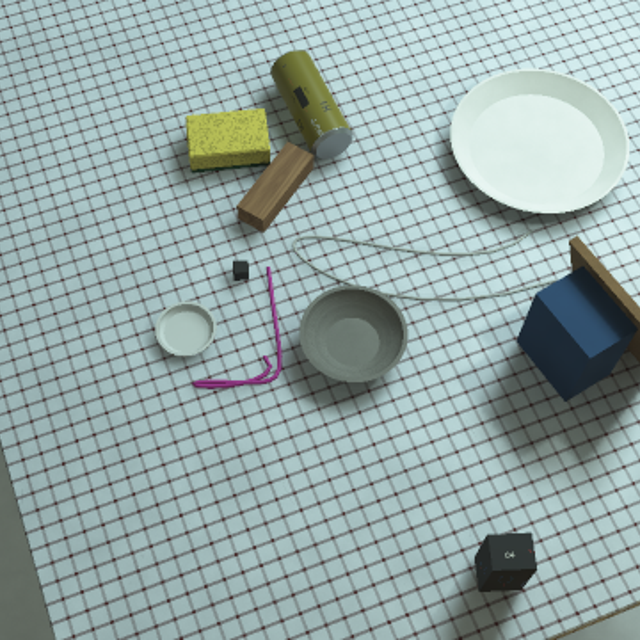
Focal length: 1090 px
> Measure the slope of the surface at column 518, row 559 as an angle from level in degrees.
0
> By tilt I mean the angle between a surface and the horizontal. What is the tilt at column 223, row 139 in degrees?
0
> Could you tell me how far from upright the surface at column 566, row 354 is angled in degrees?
0
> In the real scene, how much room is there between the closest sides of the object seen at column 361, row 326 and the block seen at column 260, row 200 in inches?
4.5
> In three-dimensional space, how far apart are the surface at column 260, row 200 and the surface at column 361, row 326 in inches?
7.4
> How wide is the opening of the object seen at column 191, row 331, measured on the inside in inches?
2.4
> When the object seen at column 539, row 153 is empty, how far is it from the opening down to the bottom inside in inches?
0.7
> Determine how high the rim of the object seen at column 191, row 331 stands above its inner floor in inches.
0.3
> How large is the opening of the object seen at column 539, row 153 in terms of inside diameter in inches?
7.9
